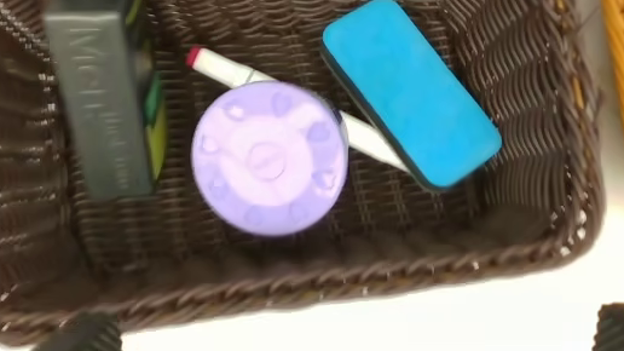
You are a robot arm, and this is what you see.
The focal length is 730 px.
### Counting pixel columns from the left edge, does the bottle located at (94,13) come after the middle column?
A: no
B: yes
A

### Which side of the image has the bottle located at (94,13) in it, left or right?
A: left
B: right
A

